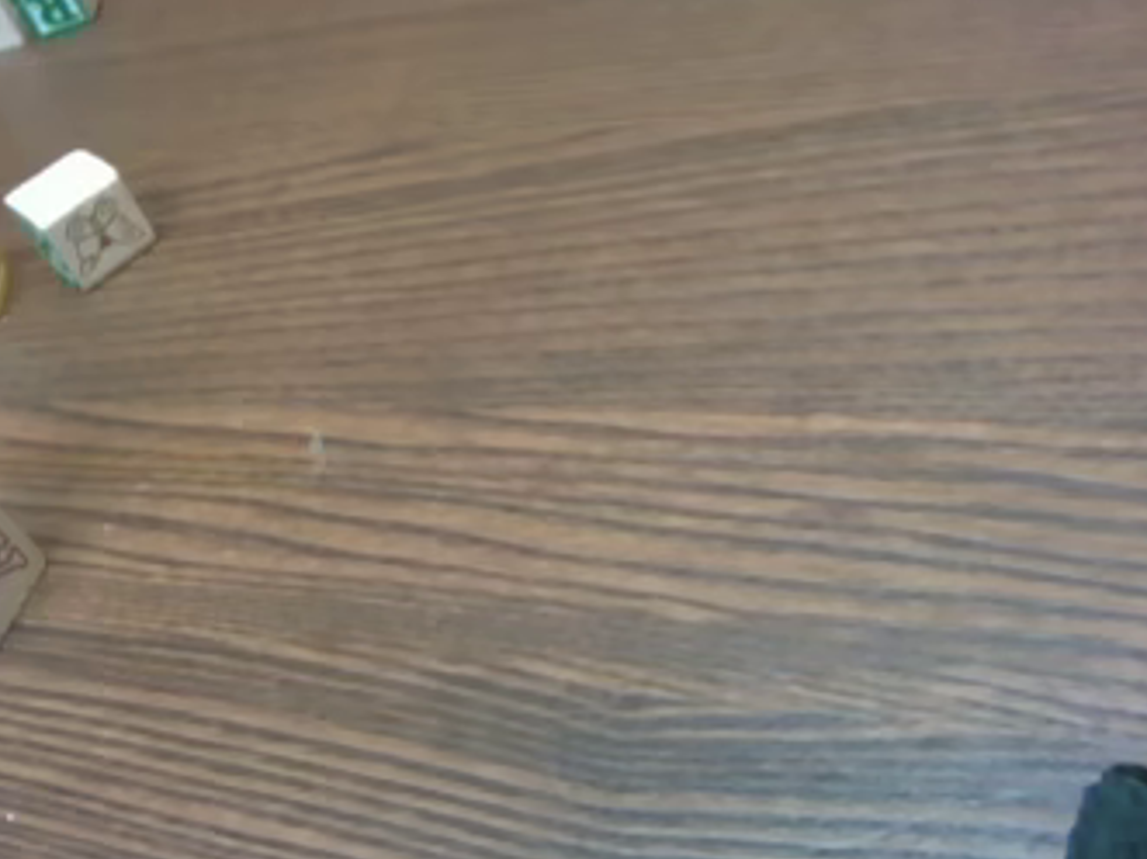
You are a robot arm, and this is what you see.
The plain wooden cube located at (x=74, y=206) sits 13.9 inches from the camera.
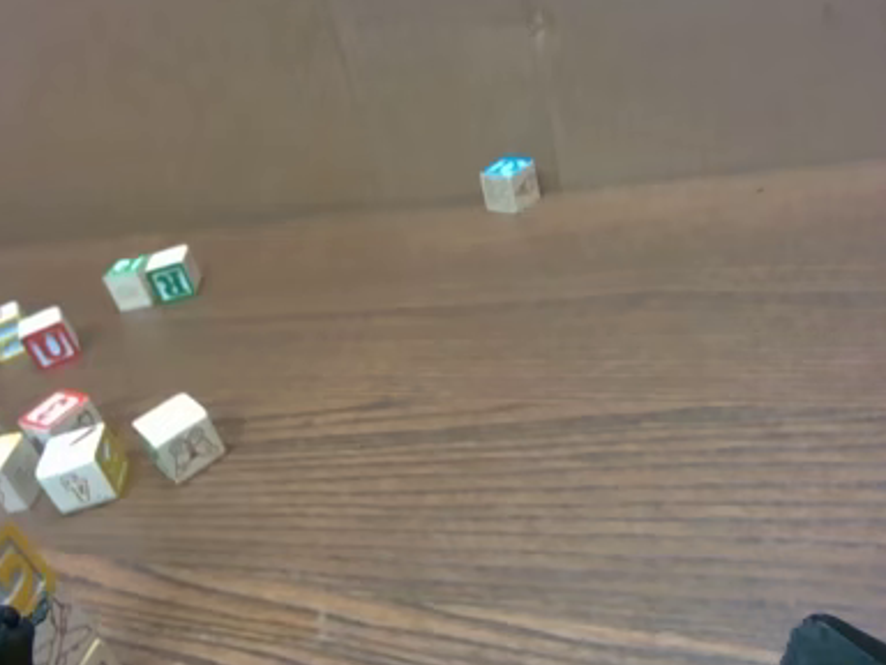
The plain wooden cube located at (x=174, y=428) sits 14.6 inches from the camera.
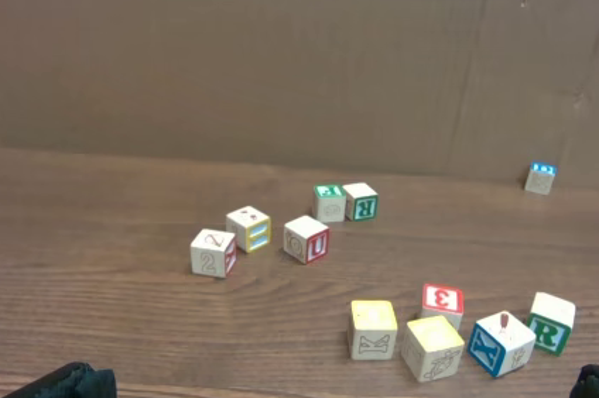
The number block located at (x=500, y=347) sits 12.2 inches from the camera.
